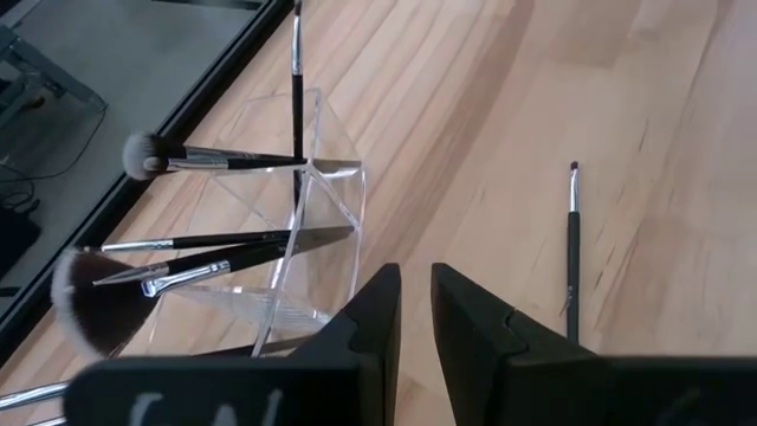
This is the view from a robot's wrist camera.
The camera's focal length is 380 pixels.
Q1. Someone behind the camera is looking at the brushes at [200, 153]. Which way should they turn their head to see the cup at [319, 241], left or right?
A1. Right

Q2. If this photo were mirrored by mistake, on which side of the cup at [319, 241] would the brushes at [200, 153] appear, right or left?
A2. Right

